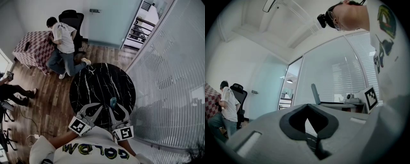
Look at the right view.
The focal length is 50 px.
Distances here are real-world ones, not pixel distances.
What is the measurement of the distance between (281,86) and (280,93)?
27.2cm

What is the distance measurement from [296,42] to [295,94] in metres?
2.418

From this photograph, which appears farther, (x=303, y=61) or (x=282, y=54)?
(x=282, y=54)

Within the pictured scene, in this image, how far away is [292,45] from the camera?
2.066 meters

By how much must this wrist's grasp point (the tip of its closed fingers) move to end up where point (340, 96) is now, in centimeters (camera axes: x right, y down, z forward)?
(36.6, 11.4, 35.9)

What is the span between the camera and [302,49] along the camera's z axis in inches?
59.20

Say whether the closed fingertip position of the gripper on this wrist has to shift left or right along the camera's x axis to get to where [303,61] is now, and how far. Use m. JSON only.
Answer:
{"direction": "left", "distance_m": 0.108}

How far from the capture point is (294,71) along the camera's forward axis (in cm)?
211.1

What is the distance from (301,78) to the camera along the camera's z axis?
100.7 cm

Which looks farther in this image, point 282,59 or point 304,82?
point 282,59

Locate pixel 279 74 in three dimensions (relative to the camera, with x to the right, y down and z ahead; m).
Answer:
(-1.000, -0.233, 1.631)

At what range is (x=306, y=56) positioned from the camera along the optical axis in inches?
47.06

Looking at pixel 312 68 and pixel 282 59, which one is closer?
pixel 312 68

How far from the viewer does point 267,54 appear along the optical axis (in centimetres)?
129.1

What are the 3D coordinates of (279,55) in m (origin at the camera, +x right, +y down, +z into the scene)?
(-1.146, -1.066, 1.662)

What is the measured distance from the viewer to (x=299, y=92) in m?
0.913

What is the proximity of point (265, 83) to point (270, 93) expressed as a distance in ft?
1.100

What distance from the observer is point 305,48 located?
139.6 cm

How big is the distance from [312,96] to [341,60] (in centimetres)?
68.1

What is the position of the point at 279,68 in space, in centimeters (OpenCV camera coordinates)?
(-103.0, -48.9, 163.3)

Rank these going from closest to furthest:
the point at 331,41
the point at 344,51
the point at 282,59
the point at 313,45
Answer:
1. the point at 344,51
2. the point at 331,41
3. the point at 313,45
4. the point at 282,59

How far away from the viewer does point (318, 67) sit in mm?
805

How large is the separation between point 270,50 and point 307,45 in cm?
141.1

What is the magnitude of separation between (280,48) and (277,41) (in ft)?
1.240

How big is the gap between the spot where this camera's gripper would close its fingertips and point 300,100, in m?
0.788

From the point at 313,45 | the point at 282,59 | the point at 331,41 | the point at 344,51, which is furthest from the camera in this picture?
the point at 282,59

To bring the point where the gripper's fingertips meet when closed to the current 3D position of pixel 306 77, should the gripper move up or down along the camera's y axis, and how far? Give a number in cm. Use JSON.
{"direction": "up", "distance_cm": 13.8}
